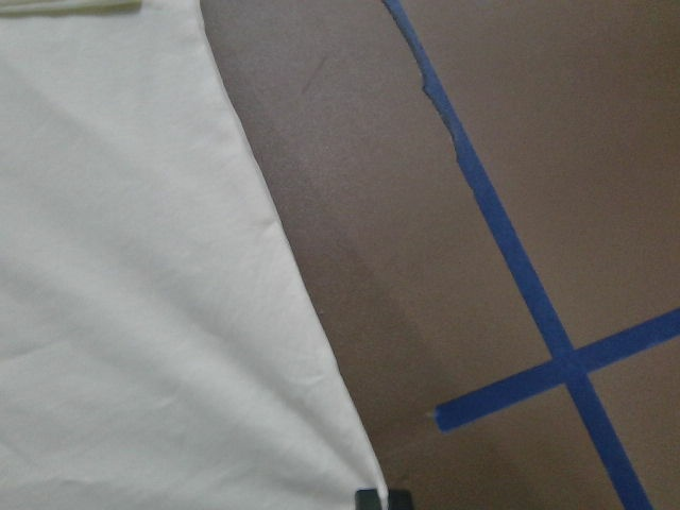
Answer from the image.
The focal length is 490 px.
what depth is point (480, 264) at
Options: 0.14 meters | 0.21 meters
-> 0.21 meters
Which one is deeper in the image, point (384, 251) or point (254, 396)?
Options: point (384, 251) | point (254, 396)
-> point (384, 251)
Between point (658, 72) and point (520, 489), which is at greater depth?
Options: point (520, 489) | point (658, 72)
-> point (658, 72)
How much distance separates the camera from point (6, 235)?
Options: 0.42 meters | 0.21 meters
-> 0.21 meters
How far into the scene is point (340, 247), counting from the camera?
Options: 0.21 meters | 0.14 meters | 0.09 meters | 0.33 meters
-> 0.21 meters
